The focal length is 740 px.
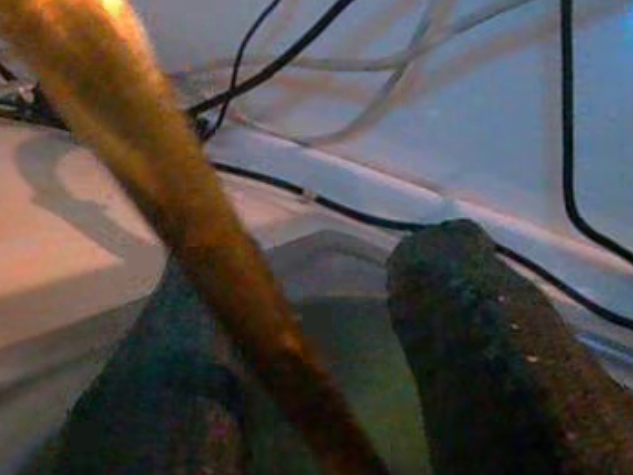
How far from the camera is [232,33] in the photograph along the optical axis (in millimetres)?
543

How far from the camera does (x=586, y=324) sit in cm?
44.4

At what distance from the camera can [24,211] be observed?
0.382 meters

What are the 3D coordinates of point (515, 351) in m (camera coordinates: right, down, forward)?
(0.019, 0.011, 0.072)

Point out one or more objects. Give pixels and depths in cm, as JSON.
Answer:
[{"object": "brown stick", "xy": [112, 90], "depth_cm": 6.3}]

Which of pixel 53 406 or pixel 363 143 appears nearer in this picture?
pixel 53 406

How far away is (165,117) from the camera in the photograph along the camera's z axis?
6.7 centimetres

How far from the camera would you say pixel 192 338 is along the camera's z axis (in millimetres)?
73

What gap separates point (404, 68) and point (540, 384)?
435 mm

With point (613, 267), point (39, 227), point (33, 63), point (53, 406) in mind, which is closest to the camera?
point (33, 63)

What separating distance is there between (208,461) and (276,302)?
20 millimetres

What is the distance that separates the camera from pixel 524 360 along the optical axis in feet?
0.234

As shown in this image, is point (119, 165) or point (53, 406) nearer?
point (119, 165)

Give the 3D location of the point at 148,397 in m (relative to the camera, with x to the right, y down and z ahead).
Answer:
(-0.015, 0.014, 0.065)

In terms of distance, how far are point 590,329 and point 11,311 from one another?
12.65 inches

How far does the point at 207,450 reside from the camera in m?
0.063

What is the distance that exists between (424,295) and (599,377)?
1.00 inches

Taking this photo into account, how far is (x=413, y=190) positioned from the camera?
522 mm
